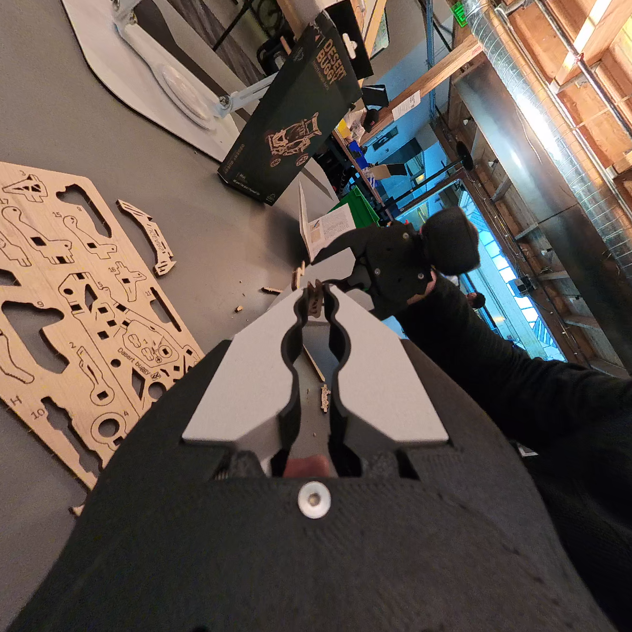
Input: Does the spot at x=234, y=83 appear closer to the camera than the spot at x=160, y=221 in this picture?
Output: No.
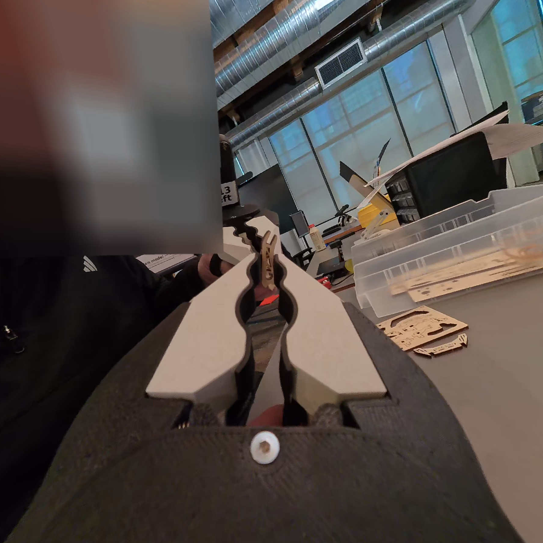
Input: Does the spot at x=317, y=391 appear closer to the camera than the spot at x=359, y=63 in this picture?
Output: Yes.
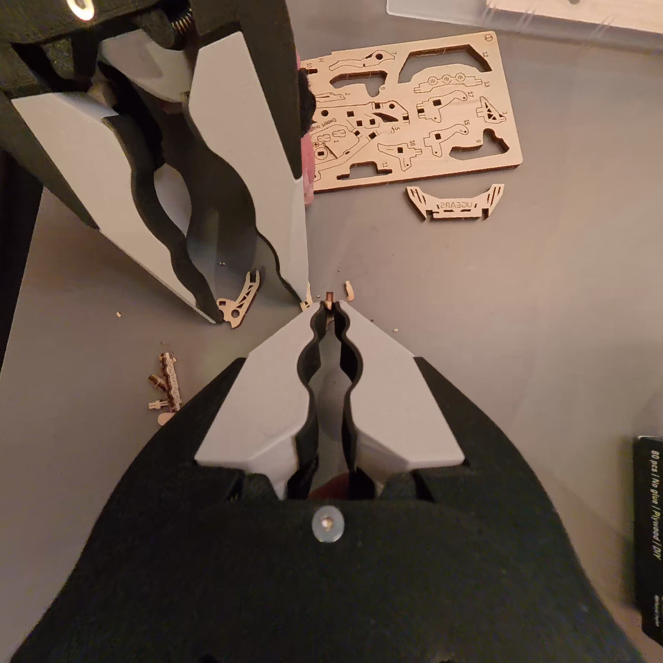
Input: Does the spot at x=175, y=260 appear closer to the camera than the spot at x=377, y=9 in this picture?
Output: Yes.
